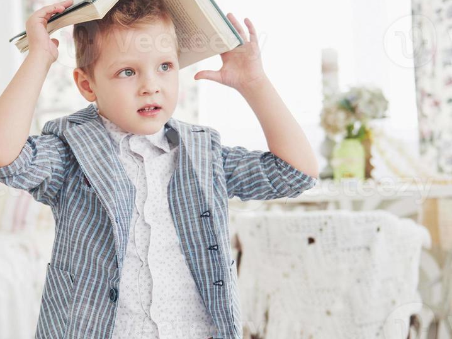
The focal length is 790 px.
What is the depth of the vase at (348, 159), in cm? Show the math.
Opposite edges: (348, 138), (348, 179)
Real size ≈ 12.7 cm
Apparent size = 179 − 138 = 41 px
Depth = focal length × real size / apparent size = 790 × 12.7 / 41 = 244.7 cm
